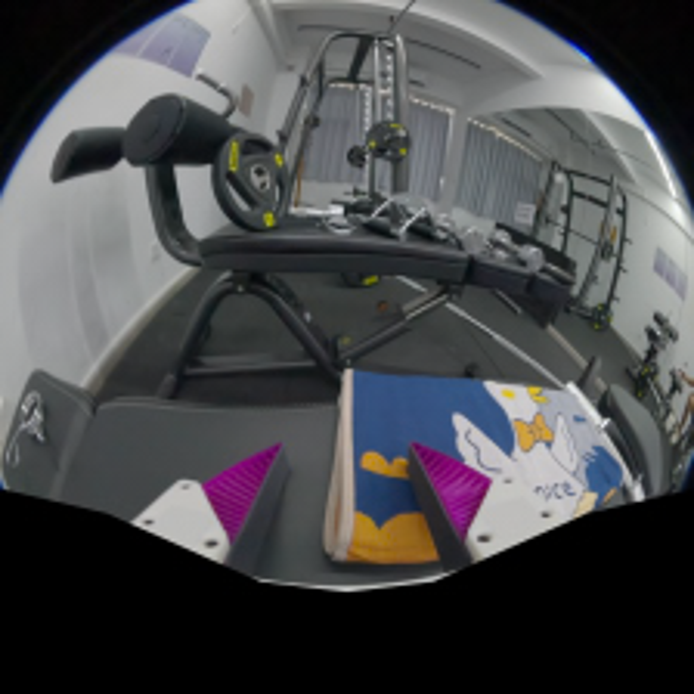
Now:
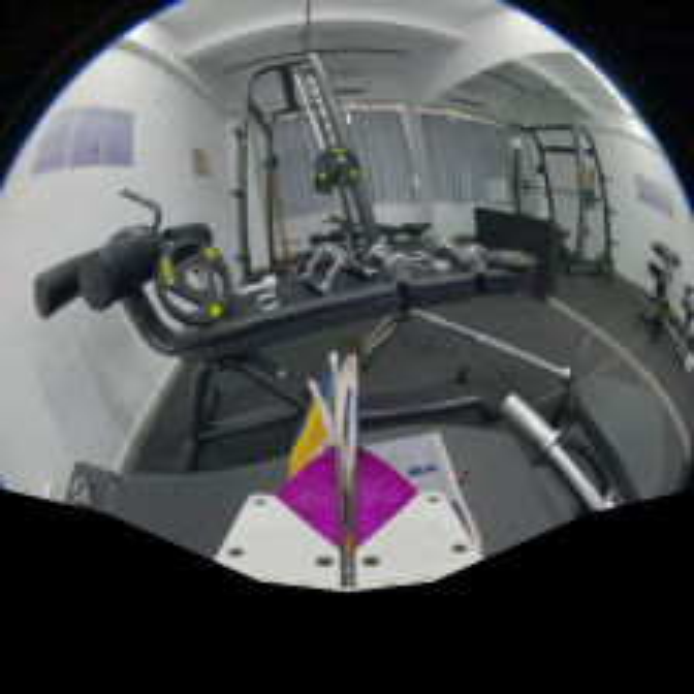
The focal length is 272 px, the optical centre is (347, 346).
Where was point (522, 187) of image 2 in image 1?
[543, 219]
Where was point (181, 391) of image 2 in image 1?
[166, 320]
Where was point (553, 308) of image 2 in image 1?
[550, 336]
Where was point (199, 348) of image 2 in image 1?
[238, 254]
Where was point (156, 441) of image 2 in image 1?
[128, 369]
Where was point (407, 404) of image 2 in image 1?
hidden
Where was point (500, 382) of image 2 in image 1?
hidden
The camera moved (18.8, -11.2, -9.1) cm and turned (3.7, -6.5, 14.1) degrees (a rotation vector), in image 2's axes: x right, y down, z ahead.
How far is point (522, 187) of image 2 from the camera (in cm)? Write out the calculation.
Match in image 1: (543, 219)
Lens distortion: too large to triangulate
Depth by eye ≈ 316.0 cm
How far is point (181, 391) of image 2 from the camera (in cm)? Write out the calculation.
Match in image 1: (166, 320)
Lens distortion: too large to triangulate
Depth by eye ≈ 143.8 cm
